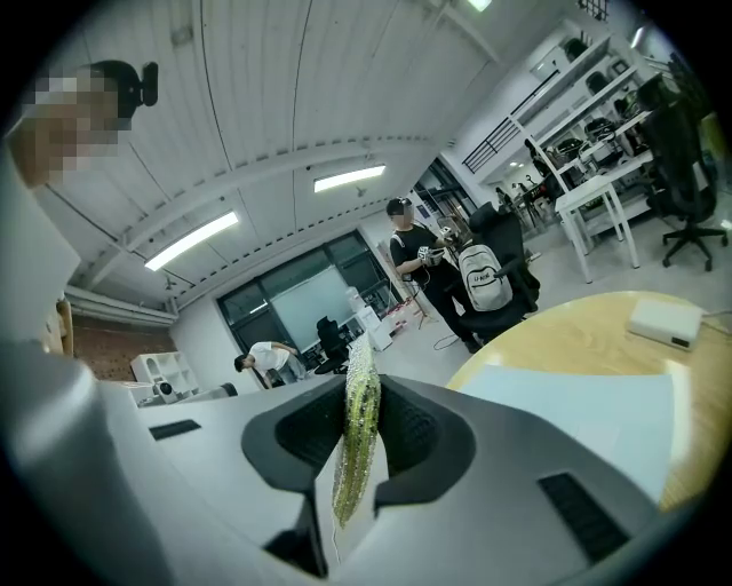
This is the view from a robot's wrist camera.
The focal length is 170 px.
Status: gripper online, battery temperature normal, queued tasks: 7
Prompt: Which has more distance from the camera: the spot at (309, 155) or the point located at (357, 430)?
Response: The spot at (309, 155)

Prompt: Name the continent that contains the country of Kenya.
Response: Kenya is in Africa.

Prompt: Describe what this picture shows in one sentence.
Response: A fisheye view from a gripper shows its dark jaws holding a long green, bumpy object in a workshop-like room with people, chairs and tables.

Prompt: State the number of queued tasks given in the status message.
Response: 7 tasks

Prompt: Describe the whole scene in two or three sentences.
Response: The view is a tilted, wide-angle look at a large indoor room with a white ceiling and bright strip lights. A person in dark clothes stands near a chair with a backpack on it, while another person in a white top bends over farther back. A round light-wood table is on the right, with desks, shelves and office chairs behind it.

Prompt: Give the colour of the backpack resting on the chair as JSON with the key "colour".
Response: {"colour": "white"}

